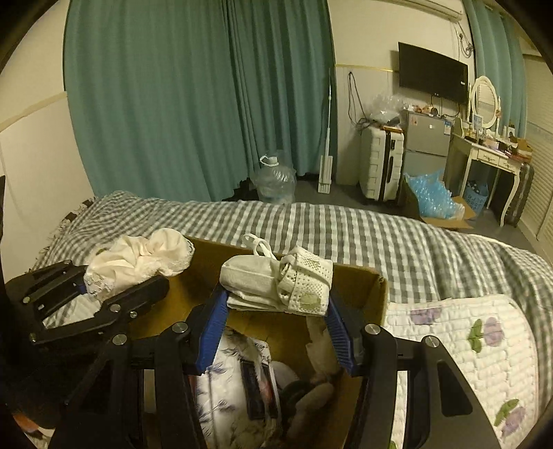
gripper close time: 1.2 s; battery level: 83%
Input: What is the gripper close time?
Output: 1.2 s
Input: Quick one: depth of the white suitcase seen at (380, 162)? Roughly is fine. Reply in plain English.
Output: Around 135 cm.
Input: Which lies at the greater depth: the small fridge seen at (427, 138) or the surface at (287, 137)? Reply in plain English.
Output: The surface at (287, 137) sits farther back.
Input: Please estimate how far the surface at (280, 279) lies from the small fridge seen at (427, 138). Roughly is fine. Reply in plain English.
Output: It comes to 164 cm.
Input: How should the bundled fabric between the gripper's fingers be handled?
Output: Keep a gentle but steady grip so the soft bundle doesn't slip or come loose.
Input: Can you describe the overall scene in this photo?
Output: A black gripper with blue-tipped fingers holds a bundled piece of pale fabric above an open brown box that contains more soft items. The box rests on a surface covered with patterned fabric. Behind it is a room with long curtains, a wall-mounted screen and a white dressing table with a mirror.
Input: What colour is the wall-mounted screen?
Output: Black
